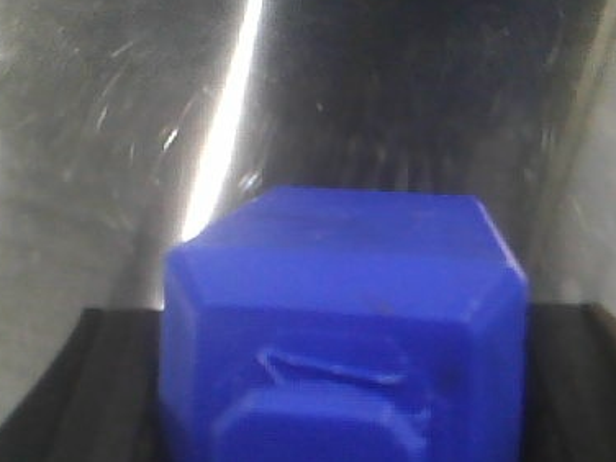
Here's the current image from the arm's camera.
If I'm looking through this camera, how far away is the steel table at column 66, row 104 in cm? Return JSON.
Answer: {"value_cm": 30.0}
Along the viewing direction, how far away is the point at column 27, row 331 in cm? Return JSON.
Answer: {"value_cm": 27.8}
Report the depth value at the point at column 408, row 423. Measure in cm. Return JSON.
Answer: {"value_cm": 7.9}
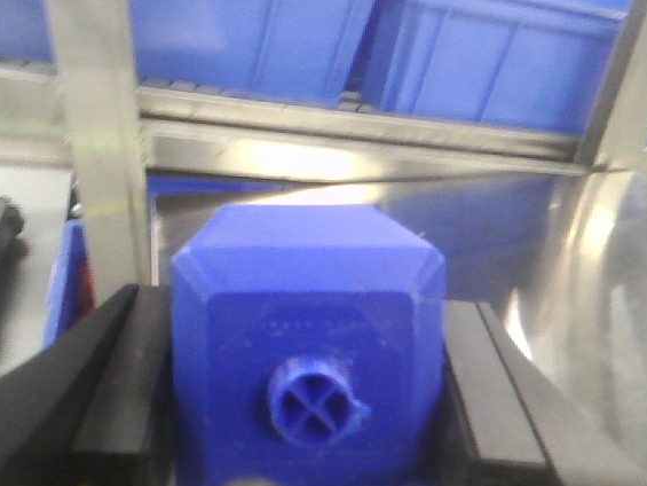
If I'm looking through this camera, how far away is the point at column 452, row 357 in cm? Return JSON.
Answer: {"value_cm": 9.5}
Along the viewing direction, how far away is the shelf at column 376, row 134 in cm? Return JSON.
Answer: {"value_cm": 64.7}
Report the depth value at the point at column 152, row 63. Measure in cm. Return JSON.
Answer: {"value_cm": 58.7}
